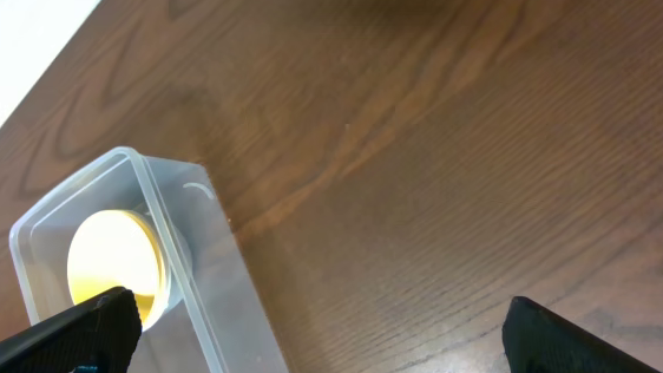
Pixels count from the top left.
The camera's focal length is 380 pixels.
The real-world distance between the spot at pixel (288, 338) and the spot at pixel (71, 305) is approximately 0.22 m.
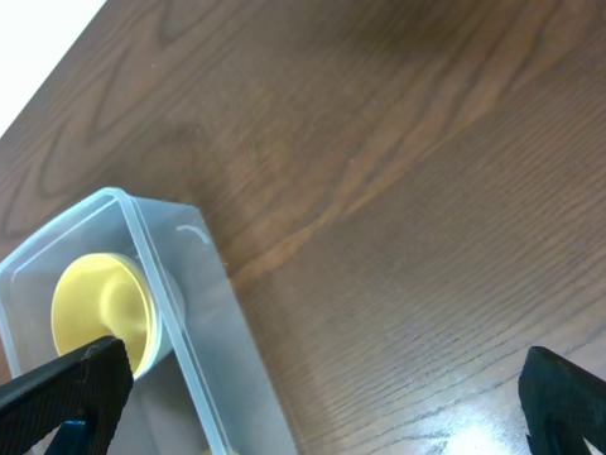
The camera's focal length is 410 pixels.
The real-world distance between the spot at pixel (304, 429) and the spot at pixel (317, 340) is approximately 0.08 m.
